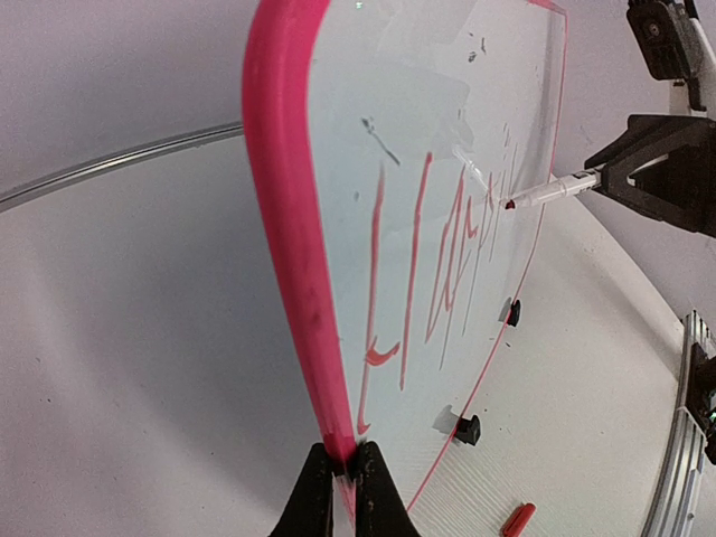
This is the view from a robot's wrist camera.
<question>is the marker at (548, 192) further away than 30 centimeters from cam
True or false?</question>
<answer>False.</answer>
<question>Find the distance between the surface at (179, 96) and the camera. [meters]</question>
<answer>0.406 meters.</answer>
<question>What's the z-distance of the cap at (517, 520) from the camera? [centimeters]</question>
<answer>25.8 centimeters.</answer>
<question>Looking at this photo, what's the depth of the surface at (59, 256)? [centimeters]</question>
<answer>28.4 centimeters.</answer>
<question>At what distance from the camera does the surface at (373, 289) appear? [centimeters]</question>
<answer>6.7 centimeters.</answer>
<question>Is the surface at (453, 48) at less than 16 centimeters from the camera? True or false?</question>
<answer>True.</answer>
